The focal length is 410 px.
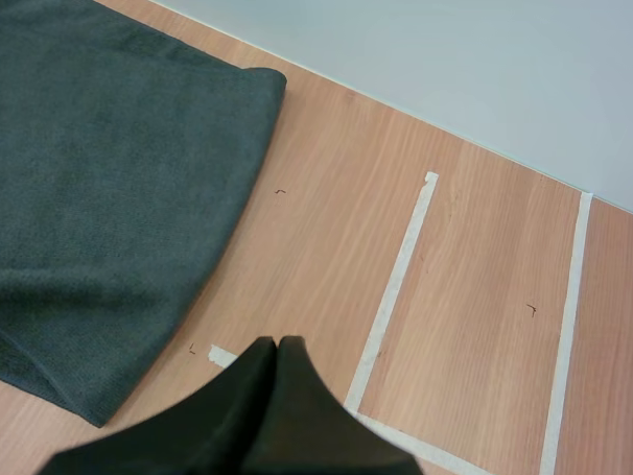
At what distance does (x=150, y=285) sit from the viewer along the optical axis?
0.324m

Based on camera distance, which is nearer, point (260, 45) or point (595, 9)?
point (595, 9)

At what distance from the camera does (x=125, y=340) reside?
305 millimetres

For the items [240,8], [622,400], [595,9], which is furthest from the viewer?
[240,8]

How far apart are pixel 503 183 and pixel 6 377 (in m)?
0.460

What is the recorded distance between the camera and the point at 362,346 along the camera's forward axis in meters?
0.334

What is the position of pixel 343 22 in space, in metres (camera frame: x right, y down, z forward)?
(0.025, -0.197, 0.372)

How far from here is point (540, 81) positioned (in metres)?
0.341

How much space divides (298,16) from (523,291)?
0.335 metres

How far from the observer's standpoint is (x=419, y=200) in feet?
1.293

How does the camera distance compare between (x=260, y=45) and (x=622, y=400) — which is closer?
(x=622, y=400)

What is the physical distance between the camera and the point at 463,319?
35.4cm

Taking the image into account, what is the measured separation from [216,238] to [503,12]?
0.288 metres

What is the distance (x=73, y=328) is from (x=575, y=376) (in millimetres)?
414

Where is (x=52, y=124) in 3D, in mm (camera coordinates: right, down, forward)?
(-236, -101, 368)

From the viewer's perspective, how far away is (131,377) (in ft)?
0.969

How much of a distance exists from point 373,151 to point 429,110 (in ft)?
0.253

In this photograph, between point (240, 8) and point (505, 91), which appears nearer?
point (505, 91)

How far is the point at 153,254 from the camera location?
335mm

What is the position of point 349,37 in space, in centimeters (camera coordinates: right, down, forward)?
(3.1, -18.9, 38.3)

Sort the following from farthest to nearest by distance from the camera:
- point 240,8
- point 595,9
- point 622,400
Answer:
point 240,8
point 622,400
point 595,9

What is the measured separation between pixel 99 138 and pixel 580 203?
0.478 metres

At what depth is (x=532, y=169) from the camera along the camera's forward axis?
0.427 m
